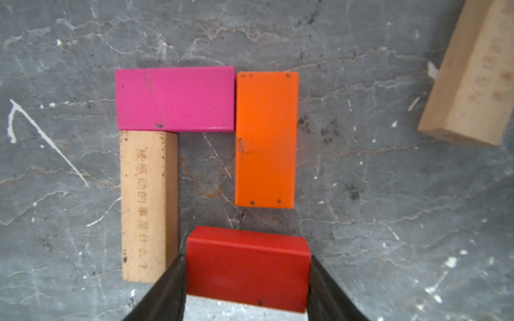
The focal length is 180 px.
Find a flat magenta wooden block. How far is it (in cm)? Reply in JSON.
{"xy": [176, 99], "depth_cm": 8.8}
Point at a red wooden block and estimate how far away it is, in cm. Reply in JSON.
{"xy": [247, 275], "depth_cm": 8.6}
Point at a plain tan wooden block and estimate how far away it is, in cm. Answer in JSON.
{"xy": [149, 203], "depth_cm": 9.2}
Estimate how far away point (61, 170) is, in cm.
11.1
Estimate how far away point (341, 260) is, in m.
0.102
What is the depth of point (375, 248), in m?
0.100
